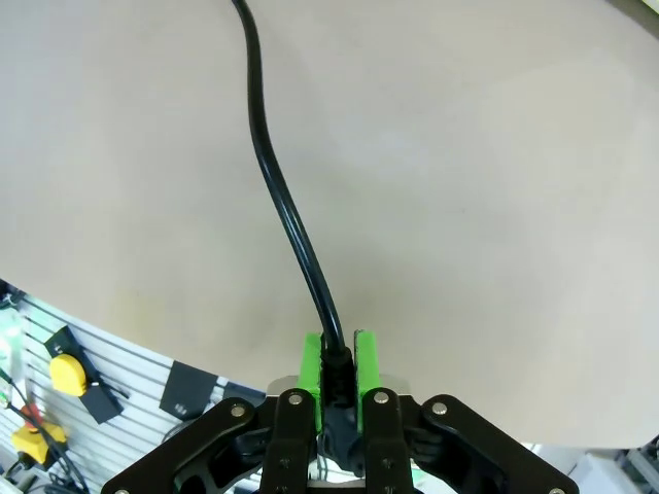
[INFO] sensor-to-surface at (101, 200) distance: 25.3 cm.
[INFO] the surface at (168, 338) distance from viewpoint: 27.2 cm.
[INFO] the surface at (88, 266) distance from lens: 26.3 cm.
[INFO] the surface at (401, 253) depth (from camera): 25.4 cm.
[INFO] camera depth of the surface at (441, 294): 25.9 cm.
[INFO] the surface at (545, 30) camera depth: 21.7 cm.
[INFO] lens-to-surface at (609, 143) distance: 23.2 cm.
